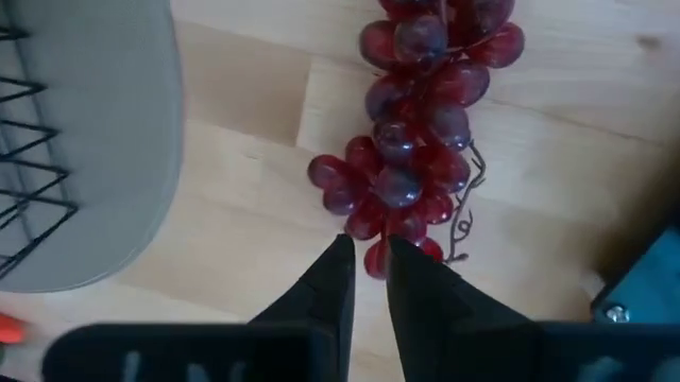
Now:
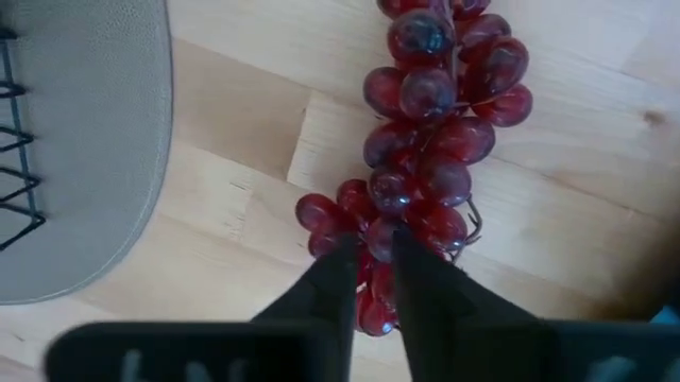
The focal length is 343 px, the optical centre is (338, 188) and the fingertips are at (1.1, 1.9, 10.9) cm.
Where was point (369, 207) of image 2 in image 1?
[376, 161]
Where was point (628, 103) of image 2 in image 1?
[622, 31]
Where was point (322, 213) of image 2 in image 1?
[333, 172]
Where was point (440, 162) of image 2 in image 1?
[438, 107]
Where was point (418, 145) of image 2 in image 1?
[416, 94]
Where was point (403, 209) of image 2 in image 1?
[407, 156]
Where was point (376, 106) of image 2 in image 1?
[372, 60]
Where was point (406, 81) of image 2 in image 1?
[397, 30]
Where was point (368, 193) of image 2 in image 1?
[374, 146]
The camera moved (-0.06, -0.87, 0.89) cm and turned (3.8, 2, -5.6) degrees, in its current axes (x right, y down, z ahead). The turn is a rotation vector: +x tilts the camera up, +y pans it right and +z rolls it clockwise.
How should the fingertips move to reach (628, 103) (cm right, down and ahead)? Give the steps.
Match in image 1: (622, 31)
Lens distortion: small
Corrected for the turn = (622, 31) rotated by (-3.8, -2, 5.6) degrees = (608, 88)
Parallax in x = 608 − 628 = -20 px
Pixels from centre = 608 − 338 = 270 px
Depth = (focal length × move right − pixels from centre × move ahead) ÷ parallax = (343 × (-0.06) − 270 × 0.89) ÷ (-20) = (-20.58 − 240.3) ÷ (-20) = -260.88 ÷ (-20) = 13.0 cm
Right of the camera ≈ 11.2 cm
Down from the camera ≈ -3.3 cm
Offset = (right, down, depth) − fingertips = (11.2, -3.3, 13.0) − (1.1, 1.9, 10.9) = (10.1, -5.2, 2.1) cm
Between the fingers? no
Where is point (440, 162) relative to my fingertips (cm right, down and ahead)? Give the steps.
Match in image 1: (438, 107)
Lens distortion: small
Corrected for the turn = (438, 107) rotated by (-3.8, -2, 5.6) degrees = (430, 141)
Parallax in y = 141 − 162 = -21 px
Pixels from centre = 141 − 188 = -47 px
Depth = (focal length × move down − pixels from centre × move ahead) ÷ parallax = (343 × (-0.87) − (-47) × 0.89) ÷ (-21) = (-298.41 − (-41.83)) ÷ (-21) = -256.58 ÷ (-21) = 12.2 cm
Right of the camera = (x − centre x) × depth ÷ focal length = (440 − 338) × 12.2 ÷ 343 = 3.6 cm
Down from the camera = (y − centre y) × depth ÷ focal length = (162 − 188) × 12.2 ÷ 343 = -0.9 cm
Offset = (right, down, depth) − fingertips = (3.6, -0.9, 12.2) − (1.1, 1.9, 10.9) = (2.5, -2.8, 1.3) cm
Between the fingers? no
